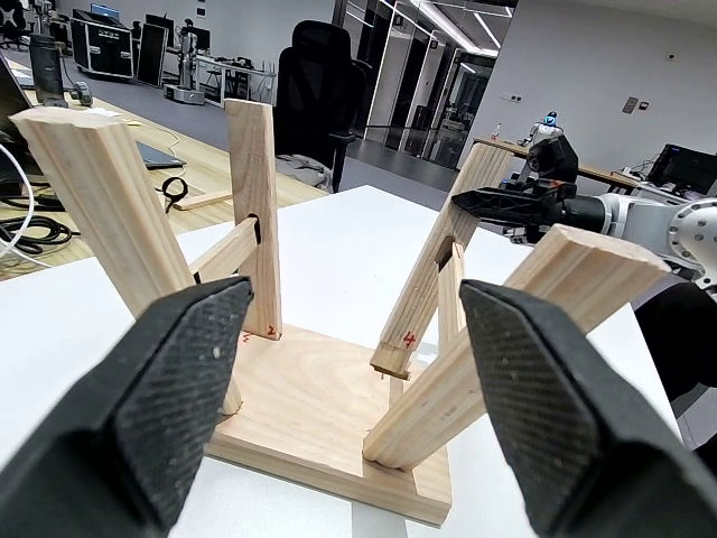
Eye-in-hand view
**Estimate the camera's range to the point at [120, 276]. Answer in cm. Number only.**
14.2

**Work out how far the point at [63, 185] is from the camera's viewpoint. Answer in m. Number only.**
0.113

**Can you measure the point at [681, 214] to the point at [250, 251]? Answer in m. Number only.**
0.383

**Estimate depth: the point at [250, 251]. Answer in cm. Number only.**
23.4

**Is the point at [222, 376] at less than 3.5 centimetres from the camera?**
no

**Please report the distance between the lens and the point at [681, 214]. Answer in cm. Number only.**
31.2

